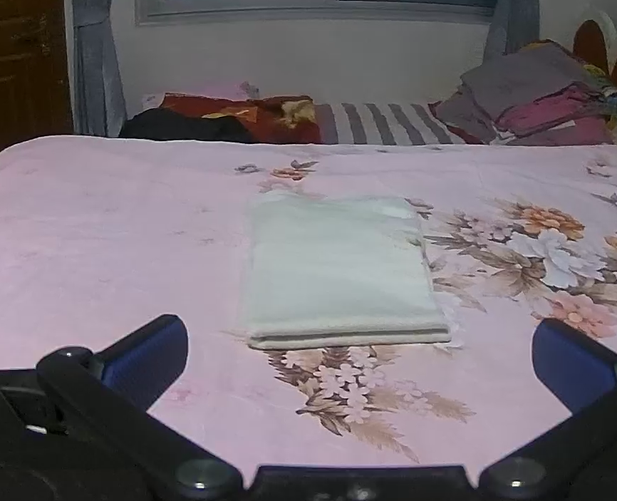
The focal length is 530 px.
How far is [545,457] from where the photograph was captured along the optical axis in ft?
0.206

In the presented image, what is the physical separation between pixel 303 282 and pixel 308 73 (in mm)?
1844

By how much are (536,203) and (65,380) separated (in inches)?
28.76

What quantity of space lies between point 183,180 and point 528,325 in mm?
520

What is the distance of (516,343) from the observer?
0.446 meters

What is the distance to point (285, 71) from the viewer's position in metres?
2.169

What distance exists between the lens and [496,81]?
6.089 ft

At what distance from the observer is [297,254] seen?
0.543m

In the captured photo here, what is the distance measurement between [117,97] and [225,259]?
5.964 feet

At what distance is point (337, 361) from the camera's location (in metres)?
0.434

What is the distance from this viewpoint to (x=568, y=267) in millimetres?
553

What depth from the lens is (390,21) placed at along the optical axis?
6.857ft

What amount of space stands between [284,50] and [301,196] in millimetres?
1654

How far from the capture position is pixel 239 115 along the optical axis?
5.657 feet

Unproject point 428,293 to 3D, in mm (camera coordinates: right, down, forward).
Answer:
(111, 41, 485)

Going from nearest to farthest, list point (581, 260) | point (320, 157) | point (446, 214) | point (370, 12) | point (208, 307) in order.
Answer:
point (208, 307), point (581, 260), point (446, 214), point (320, 157), point (370, 12)

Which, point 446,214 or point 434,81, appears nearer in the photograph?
point 446,214

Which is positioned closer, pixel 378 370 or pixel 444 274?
pixel 378 370

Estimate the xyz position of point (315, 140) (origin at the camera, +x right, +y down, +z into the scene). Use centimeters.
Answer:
(2.0, -33.1, 156.5)

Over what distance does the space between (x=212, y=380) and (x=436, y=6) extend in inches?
83.08

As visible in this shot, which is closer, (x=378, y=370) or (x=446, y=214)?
(x=378, y=370)

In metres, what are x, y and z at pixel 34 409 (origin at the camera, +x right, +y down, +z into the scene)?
(-0.052, 0.031, 0.088)

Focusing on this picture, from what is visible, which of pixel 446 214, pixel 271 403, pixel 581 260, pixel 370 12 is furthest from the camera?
pixel 370 12
